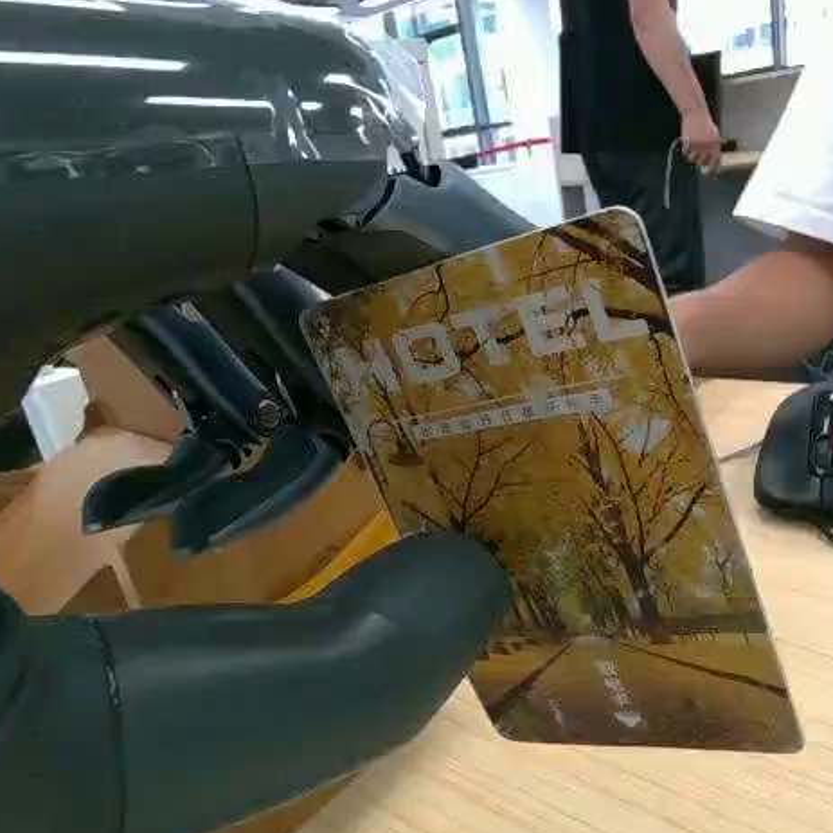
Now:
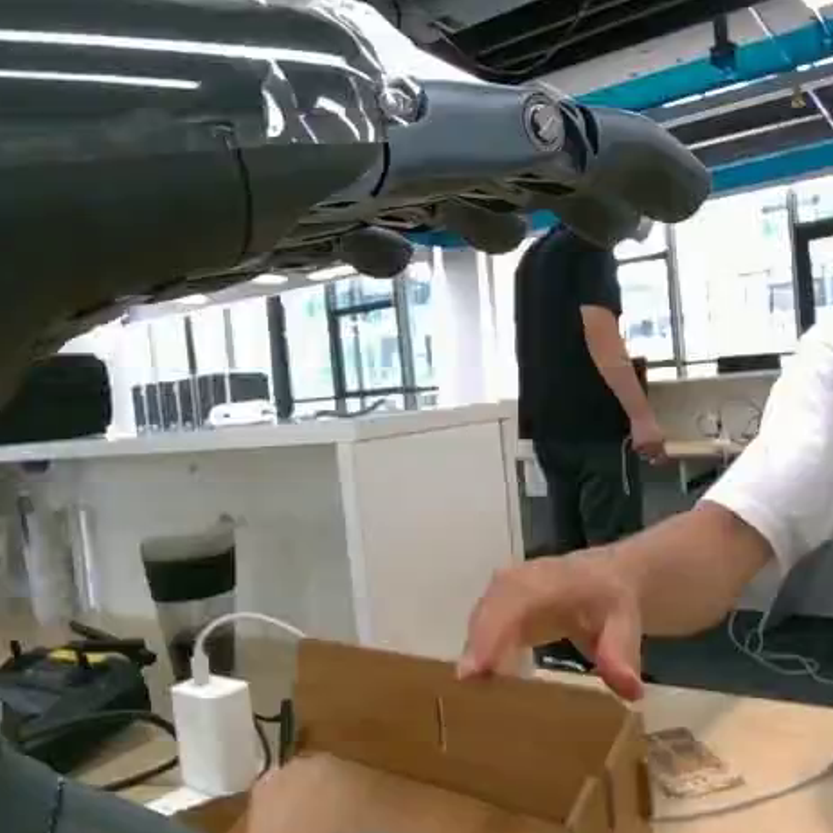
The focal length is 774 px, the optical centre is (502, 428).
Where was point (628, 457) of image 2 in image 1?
[676, 164]
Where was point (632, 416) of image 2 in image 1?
[683, 112]
